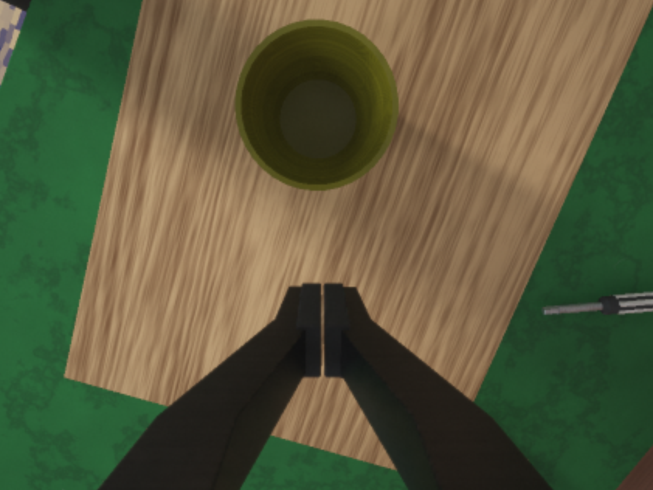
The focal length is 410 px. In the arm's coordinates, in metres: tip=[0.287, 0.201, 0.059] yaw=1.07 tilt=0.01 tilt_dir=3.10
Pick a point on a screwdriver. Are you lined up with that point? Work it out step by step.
Screwdriver: at (618, 304)
Going straight down, the gripper lands at: (322, 229)
Offset right in the picture ≈ 0.211 m
Offset up in the picture ≈ -0.050 m
Picture right, in the arm's axes = (cos(yaw), sin(yaw)) = (cos(1.07), sin(1.07)) = (0.480, 0.877)
Picture up, in the arm's axes = (-sin(yaw), cos(yaw)) = (-0.877, 0.480)
Move = offset right * picture right + offset up * picture up = 0.211 * (0.480, 0.877) + (-0.050) * (-0.877, 0.480) = (0.145, 0.161) m
New position = tip + move = (0.287, 0.201) + (0.145, 0.161) = (0.432, 0.362) m
Distance to move = sqrt(0.145^2 + 0.161^2) = 0.217 m
Lined up (within 0.02 m)? 0.217 >= 0.02, so no
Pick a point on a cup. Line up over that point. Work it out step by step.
Cup: at (317, 104)
Going straight down, the gripper lands at: (322, 229)
Offset right in the picture ≈ -0.004 m
Offset up in the picture ≈ 0.084 m
Picture right, in the arm's axes = (cos(yaw), sin(yaw)) = (cos(1.07), sin(1.07)) = (0.480, 0.877)
Picture up, in the arm's axes = (-sin(yaw), cos(yaw)) = (-0.877, 0.480)
Move = offset right * picture right + offset up * picture up = -0.004 * (0.480, 0.877) + 0.084 * (-0.877, 0.480) = (-0.076, 0.037) m
New position = tip + move = (0.287, 0.201) + (-0.076, 0.037) = (0.211, 0.238) m
Distance to move = sqrt((-0.076)^2 + 0.037^2) = 0.085 m
Lined up before moving (within 0.02 m)? 0.085 >= 0.02, so no
